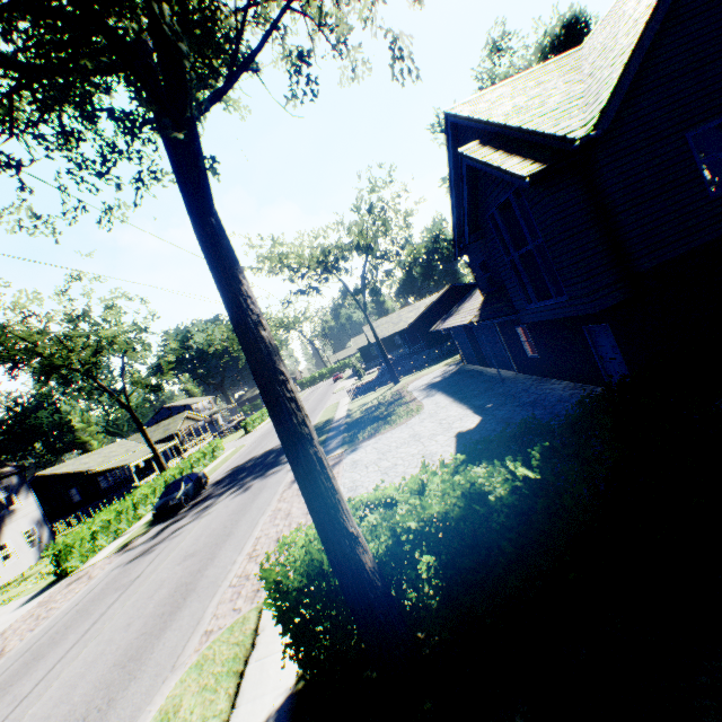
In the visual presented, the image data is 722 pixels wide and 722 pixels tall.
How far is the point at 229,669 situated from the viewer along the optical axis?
695 centimetres

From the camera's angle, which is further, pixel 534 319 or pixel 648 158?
pixel 534 319

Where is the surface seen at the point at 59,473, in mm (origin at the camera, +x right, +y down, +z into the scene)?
(-33855, 12593, 40500)

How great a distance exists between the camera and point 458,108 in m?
13.0

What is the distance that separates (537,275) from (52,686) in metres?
18.8

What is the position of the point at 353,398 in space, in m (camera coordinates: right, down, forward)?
(-0.73, 3.76, 35.94)

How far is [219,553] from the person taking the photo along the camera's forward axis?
13.0m

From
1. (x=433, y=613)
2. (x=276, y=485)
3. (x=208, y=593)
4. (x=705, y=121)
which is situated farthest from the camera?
(x=276, y=485)

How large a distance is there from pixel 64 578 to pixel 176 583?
1268 cm

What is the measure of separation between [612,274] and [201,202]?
955cm

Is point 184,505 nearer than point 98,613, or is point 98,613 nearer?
point 98,613

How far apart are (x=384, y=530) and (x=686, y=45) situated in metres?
12.7

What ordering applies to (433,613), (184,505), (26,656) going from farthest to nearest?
(184,505) > (26,656) > (433,613)

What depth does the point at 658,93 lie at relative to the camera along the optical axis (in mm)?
8477

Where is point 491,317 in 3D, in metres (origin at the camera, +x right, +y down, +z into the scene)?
(5.64, -1.88, 15.63)

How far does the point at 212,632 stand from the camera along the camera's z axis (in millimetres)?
8500

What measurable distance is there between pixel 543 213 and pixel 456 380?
602 inches

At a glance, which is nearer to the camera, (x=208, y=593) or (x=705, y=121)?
(x=705, y=121)

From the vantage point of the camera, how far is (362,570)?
16.5ft

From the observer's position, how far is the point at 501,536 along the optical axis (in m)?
5.26

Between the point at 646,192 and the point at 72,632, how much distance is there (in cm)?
2125

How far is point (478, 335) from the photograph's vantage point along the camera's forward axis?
2236cm

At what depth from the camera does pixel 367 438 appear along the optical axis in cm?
1962
